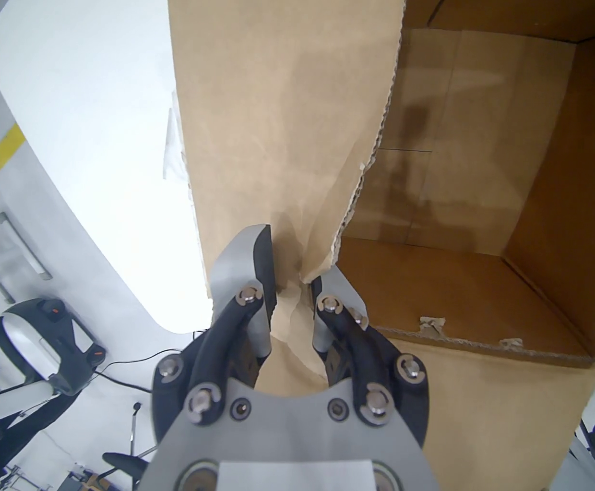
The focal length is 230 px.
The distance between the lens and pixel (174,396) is 6cm.
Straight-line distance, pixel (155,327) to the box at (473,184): 167cm.
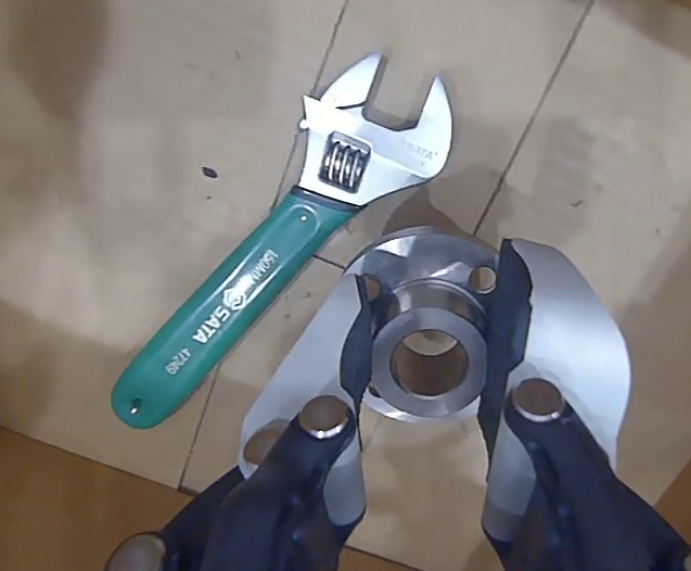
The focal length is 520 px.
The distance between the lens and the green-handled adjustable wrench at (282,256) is 17cm.
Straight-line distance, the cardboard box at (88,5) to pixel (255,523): 16cm.
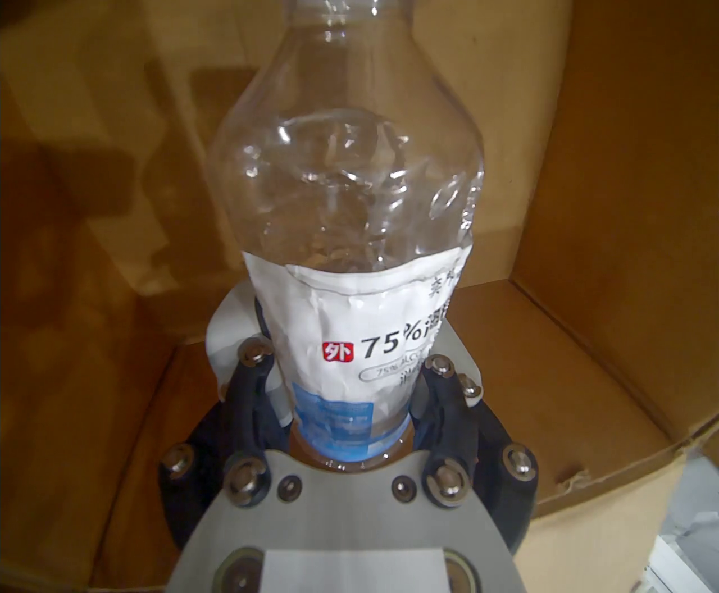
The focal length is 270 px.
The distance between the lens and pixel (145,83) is 13cm.
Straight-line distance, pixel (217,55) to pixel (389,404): 18cm.
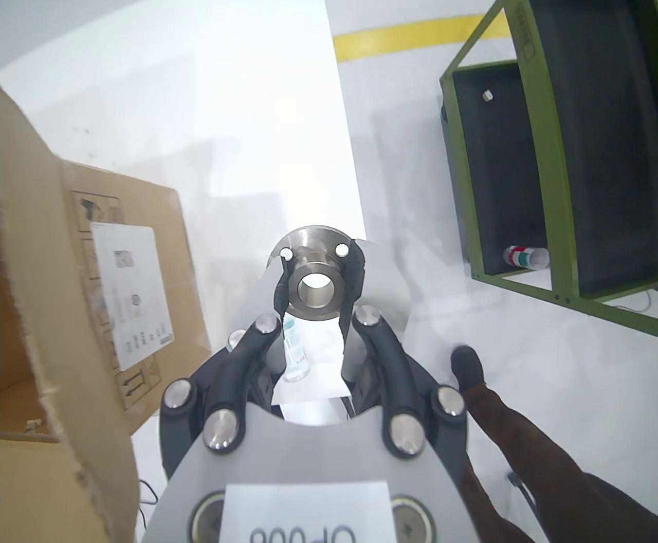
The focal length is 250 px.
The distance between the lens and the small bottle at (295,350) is 34cm.
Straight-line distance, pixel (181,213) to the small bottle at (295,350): 24cm.
